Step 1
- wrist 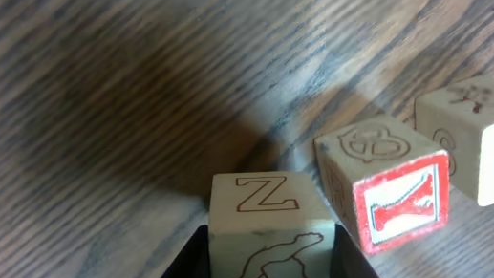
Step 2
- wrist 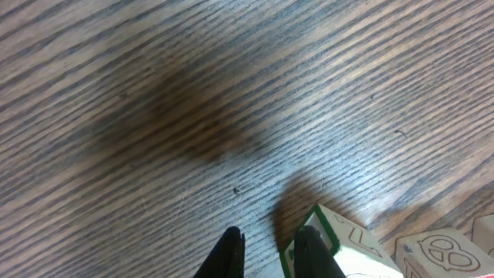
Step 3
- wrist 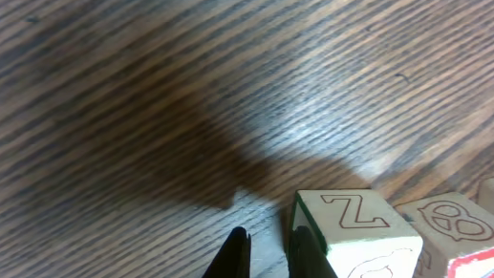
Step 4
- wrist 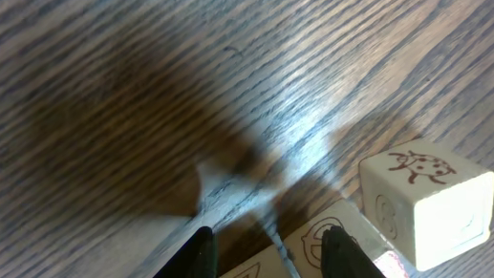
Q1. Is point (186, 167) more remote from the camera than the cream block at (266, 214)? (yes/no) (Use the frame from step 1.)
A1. yes

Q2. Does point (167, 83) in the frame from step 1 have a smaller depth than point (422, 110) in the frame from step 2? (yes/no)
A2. yes

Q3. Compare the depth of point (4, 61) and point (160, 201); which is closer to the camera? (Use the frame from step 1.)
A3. point (4, 61)

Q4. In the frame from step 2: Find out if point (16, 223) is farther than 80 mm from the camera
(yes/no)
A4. yes

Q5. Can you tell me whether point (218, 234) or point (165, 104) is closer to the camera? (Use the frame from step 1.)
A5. point (218, 234)

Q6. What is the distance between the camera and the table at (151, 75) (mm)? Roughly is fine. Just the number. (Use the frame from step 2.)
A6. 111

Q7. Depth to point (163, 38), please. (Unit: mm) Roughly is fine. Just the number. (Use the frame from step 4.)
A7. 86

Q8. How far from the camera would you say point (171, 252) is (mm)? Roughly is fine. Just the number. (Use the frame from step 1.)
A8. 120

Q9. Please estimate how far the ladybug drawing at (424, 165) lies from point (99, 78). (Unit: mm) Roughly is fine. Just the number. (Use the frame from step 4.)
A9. 103

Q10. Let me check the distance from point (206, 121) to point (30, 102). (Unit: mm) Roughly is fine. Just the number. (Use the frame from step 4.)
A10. 47

